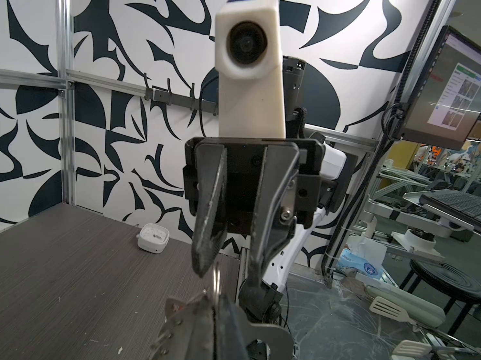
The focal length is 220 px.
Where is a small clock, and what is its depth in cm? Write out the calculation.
Location: (153, 237)
Opposite edges: (139, 232), (166, 244)
Size in the image = √((166 − 139)² + (244 − 232)²) = 30 px
Physical size ≈ 9.6 cm
Depth = focal length × physical size / size in the image = 220 × 9.6 / 30 = 70.4 cm
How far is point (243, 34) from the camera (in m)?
0.115
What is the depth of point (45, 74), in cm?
69.8
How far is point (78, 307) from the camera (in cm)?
48.6
